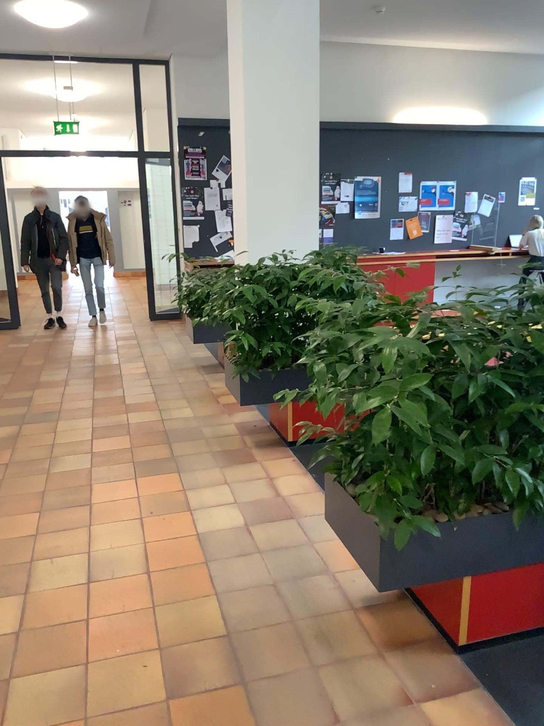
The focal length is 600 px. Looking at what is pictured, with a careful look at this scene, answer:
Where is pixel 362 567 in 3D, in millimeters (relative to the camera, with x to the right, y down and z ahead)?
(305, 705, 2002)

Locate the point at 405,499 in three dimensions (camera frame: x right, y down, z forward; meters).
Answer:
(0.41, 0.44, 1.85)

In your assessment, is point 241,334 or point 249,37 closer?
point 241,334

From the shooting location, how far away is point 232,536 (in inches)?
114

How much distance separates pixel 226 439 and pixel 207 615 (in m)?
1.87

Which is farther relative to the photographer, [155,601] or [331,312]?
[155,601]

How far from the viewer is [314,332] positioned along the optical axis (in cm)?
209

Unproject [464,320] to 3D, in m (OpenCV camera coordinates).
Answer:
(0.63, -0.11, 1.96)

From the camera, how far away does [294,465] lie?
3.66 meters

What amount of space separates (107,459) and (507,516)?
2.57 m

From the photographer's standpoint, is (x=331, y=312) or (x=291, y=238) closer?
(x=331, y=312)

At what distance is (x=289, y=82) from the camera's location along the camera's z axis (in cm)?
446

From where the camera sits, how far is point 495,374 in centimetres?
191

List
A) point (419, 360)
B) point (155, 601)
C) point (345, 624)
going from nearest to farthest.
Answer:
1. point (419, 360)
2. point (345, 624)
3. point (155, 601)

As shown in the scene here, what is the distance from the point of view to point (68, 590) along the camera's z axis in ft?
8.16

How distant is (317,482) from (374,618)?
1.19m

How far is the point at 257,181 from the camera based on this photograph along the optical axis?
15.0ft

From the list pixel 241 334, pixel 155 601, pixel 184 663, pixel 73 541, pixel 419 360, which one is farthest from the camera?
pixel 241 334

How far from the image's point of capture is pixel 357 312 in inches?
79.4

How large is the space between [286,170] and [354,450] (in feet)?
10.3

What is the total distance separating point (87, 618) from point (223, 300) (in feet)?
7.08

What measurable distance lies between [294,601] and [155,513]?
1.01 metres

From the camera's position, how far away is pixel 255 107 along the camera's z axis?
14.6 ft
